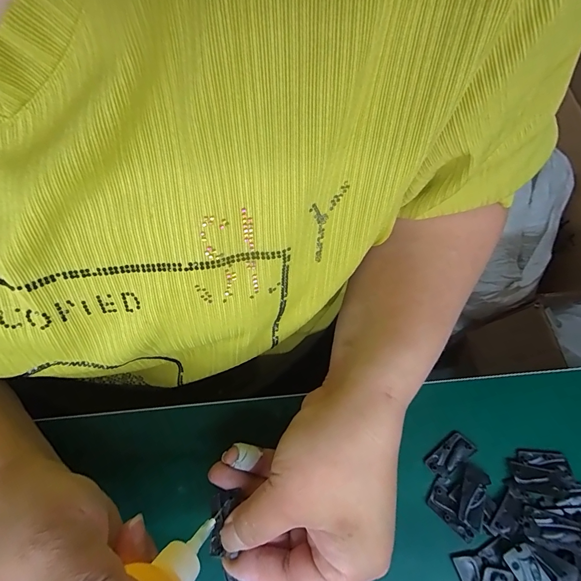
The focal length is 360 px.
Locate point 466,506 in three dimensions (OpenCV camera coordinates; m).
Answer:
(0.112, 0.137, 0.227)

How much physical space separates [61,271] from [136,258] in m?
0.03

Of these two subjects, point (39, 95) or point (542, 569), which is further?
point (542, 569)

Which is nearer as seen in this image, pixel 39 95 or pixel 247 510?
pixel 39 95

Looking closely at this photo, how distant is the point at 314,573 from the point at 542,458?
0.17 metres

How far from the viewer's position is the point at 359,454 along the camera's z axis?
0.17 m

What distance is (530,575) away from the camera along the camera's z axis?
21.0cm

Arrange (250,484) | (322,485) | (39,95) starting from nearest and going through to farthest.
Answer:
(39,95), (322,485), (250,484)

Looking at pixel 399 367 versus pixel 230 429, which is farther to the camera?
pixel 230 429

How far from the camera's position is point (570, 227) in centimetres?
84.4

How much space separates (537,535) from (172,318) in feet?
0.84

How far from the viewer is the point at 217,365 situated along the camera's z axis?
249 mm

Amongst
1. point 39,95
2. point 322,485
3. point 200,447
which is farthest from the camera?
point 200,447

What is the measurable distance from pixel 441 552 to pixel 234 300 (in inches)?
8.01

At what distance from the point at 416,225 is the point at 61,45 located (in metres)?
0.20

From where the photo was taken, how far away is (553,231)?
81.7cm

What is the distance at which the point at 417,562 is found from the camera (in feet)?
0.73

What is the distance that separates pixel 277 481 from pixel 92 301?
0.12 metres

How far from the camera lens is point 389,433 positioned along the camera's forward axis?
17.7 centimetres

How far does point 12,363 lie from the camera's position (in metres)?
0.18

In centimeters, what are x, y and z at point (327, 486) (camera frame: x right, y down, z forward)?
(1.7, 9.0, 16.4)

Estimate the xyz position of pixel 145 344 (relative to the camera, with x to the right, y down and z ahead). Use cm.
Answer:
(-7.6, 2.8, 18.8)

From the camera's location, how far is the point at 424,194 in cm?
20.6
